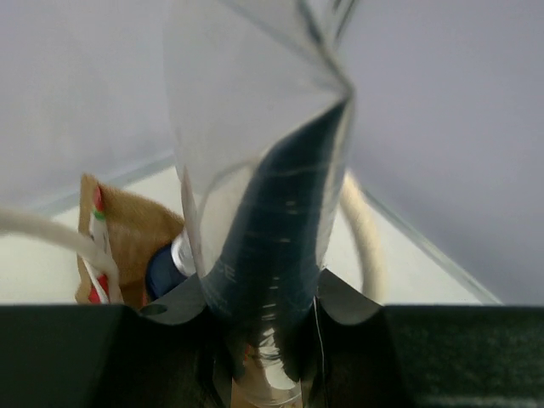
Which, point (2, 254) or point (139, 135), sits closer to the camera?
point (2, 254)

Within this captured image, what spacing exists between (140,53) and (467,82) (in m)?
0.407

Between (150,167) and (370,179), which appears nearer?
(150,167)

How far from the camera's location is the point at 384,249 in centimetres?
45.7

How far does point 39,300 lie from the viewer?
0.286 m

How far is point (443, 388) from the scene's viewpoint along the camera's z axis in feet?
0.095

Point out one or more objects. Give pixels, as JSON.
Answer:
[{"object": "blue cap", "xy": [161, 271]}, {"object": "silver-white squeeze tube", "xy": [255, 195]}]

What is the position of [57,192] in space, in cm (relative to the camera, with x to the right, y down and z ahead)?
(-23.8, -1.6, 36.2)

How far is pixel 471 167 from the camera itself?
1.565 ft

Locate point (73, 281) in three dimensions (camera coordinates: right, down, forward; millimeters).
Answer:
(-185, 69, 304)

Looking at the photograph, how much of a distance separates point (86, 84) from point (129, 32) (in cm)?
6.3

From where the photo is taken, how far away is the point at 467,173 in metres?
0.483

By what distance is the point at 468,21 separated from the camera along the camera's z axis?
41.0 centimetres

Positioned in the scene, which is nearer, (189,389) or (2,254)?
(189,389)

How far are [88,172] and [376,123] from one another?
42.9 cm

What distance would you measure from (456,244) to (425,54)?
297 millimetres

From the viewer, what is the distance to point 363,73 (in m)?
0.525

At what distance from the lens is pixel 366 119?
553 millimetres
